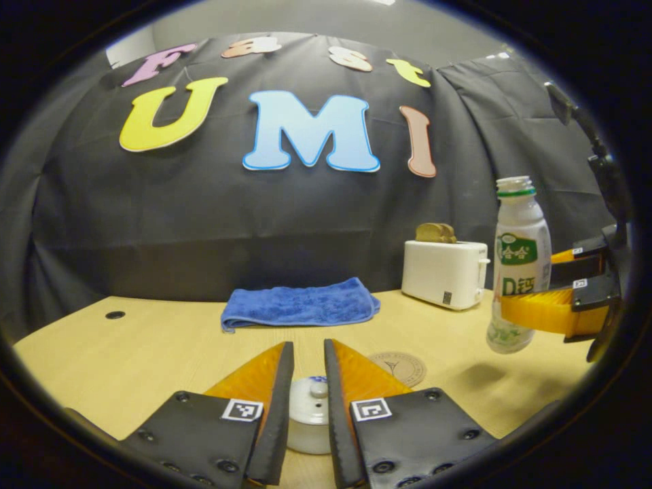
Camera distance of the table located at (142, 346)? Tell me briefly.
Around 24.5 centimeters.
How far off is pixel (319, 124) from whoever took this picture? Tell me briefly.
The depth is 56.2 centimeters.
If I drew a straight line from pixel (319, 124) to the table located at (142, 346), how long would it be? Tell me briefly.
The distance is about 76.3 centimeters.
Where along the depth axis is pixel (297, 319), counting from the camera? Tell me briefly.
Approximately 42.7 centimeters.
